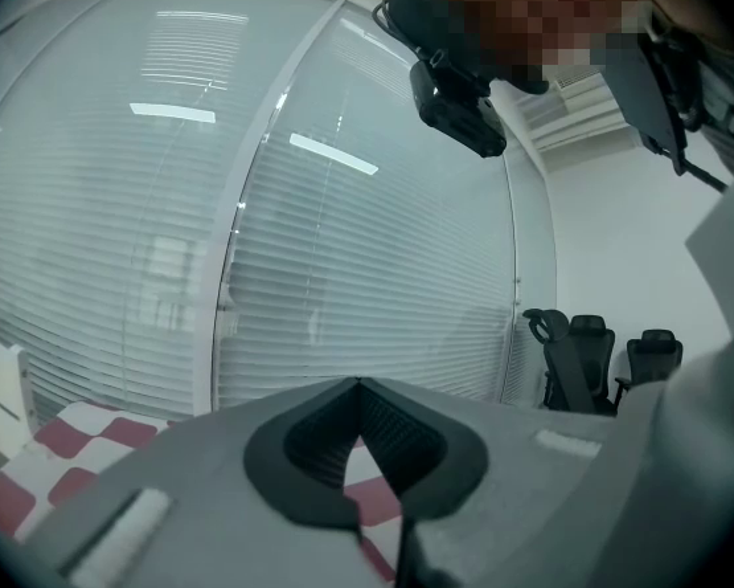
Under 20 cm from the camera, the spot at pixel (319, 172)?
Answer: No
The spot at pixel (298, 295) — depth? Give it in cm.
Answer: 34.7 cm
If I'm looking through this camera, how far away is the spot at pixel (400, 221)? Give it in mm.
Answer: 459 mm
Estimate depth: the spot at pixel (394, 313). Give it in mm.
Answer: 457 mm
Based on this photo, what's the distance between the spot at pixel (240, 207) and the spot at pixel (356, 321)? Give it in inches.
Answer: 12.1 in
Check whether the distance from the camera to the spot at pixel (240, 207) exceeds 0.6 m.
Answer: No
